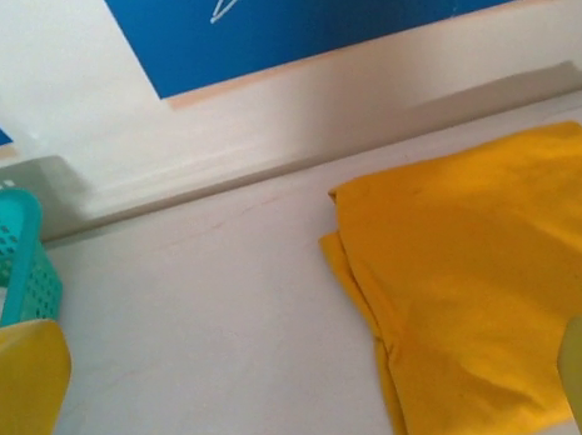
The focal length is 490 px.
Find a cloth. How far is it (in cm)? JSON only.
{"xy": [468, 255], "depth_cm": 39.8}
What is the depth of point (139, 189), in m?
0.482
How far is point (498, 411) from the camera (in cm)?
34.4
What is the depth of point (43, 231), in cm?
49.7
